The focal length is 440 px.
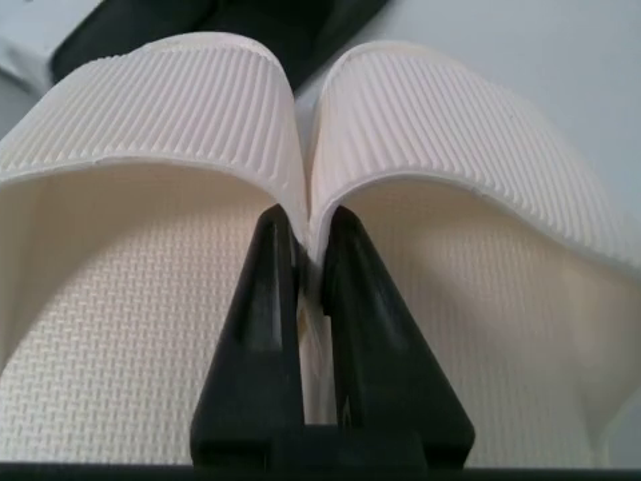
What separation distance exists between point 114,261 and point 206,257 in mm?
34

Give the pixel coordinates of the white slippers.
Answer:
[147,147]

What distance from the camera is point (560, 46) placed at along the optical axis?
0.993ft

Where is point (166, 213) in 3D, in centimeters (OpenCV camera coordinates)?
(-6.0, -1.1, 16.2)

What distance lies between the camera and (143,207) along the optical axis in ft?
0.53

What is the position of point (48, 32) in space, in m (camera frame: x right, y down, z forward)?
(-0.201, -0.154, 0.297)

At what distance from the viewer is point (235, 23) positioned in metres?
0.29

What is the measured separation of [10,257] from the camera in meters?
0.14

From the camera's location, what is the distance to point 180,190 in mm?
158

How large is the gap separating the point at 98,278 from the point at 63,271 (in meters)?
0.01

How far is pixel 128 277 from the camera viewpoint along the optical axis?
15.3 cm

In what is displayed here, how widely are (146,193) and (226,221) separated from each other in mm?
32

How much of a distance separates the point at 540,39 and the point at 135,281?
0.30 meters

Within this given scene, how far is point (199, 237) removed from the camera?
0.532 ft

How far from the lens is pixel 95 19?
28.9 centimetres
